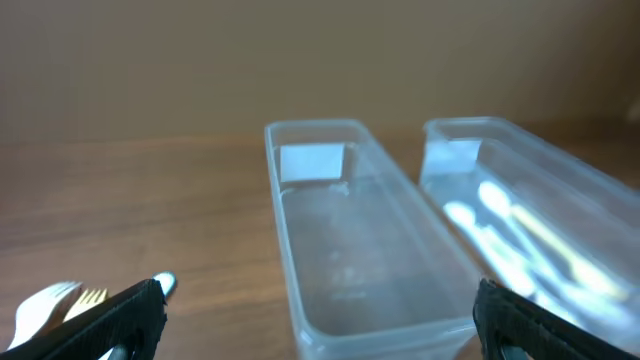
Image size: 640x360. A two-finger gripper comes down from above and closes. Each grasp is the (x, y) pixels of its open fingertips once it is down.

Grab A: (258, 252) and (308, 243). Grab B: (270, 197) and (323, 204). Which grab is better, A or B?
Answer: A

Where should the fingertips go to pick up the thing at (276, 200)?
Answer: [[263, 233], [296, 229]]

